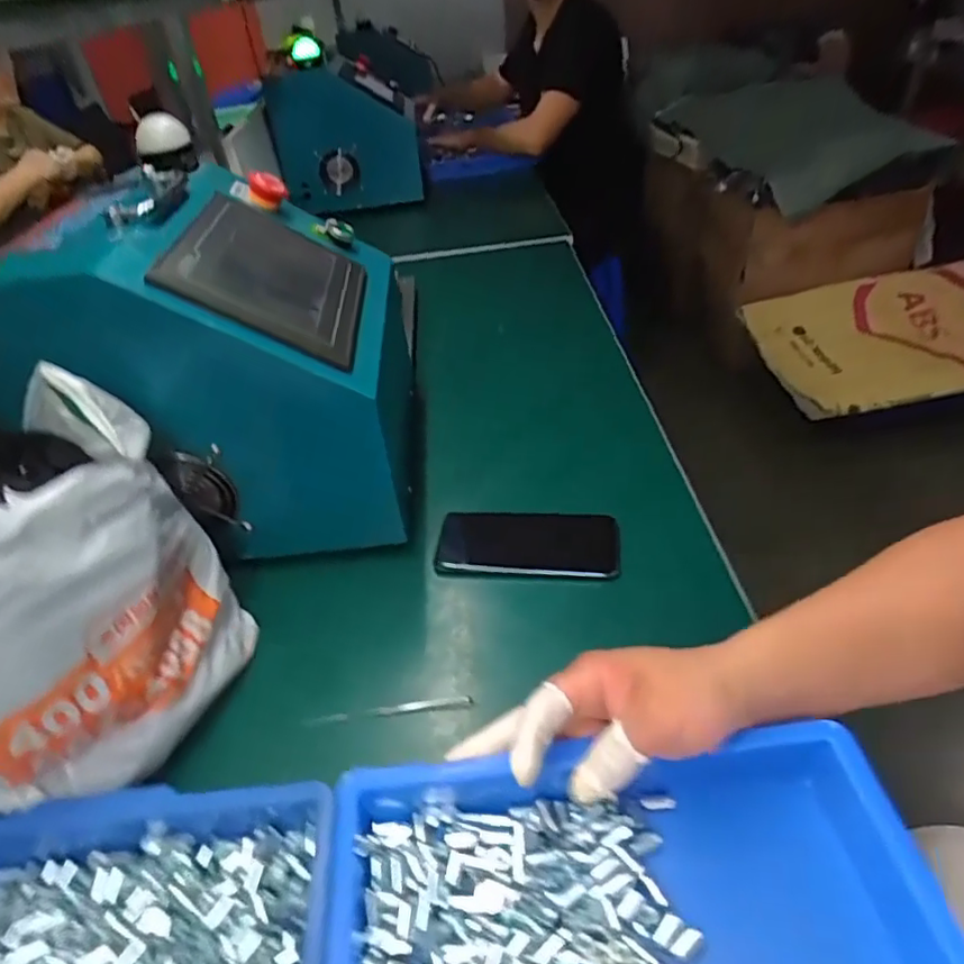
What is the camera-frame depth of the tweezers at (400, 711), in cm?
46.2
